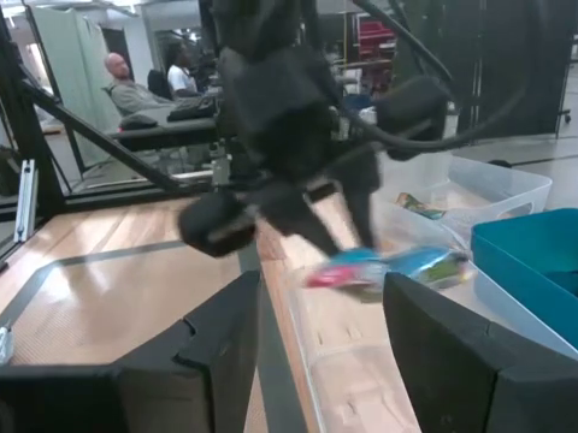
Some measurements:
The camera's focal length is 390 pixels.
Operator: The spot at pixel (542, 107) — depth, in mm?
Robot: 3230mm
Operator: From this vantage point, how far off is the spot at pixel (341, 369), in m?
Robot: 0.313m
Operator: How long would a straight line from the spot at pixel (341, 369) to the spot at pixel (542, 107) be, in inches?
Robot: 146.5in
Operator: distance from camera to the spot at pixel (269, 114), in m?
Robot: 0.211m
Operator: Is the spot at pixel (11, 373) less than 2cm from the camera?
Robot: no
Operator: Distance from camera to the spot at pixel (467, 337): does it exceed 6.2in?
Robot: no
